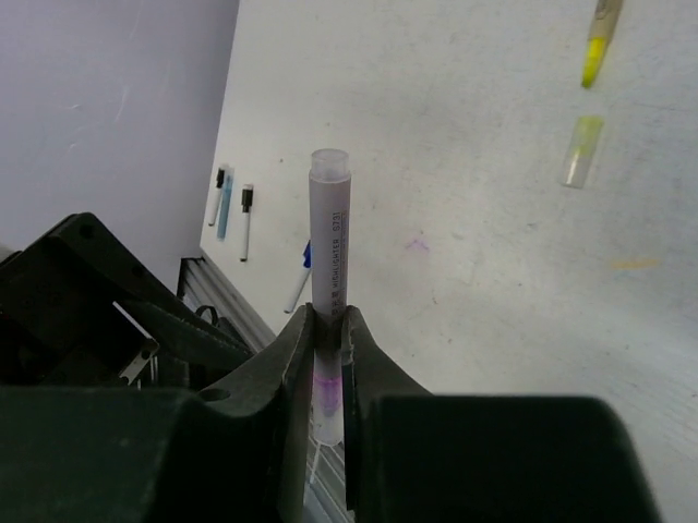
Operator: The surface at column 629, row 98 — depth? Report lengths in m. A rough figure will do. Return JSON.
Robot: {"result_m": 0.23}
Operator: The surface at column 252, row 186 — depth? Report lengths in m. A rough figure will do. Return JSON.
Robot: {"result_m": 0.62}
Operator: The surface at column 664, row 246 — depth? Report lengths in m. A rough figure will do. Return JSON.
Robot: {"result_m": 0.22}
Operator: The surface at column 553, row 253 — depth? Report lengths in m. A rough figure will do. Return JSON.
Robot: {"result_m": 0.26}
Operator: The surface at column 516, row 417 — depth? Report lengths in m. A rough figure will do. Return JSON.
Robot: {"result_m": 0.03}
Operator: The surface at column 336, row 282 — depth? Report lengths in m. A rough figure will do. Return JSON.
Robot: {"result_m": 0.13}
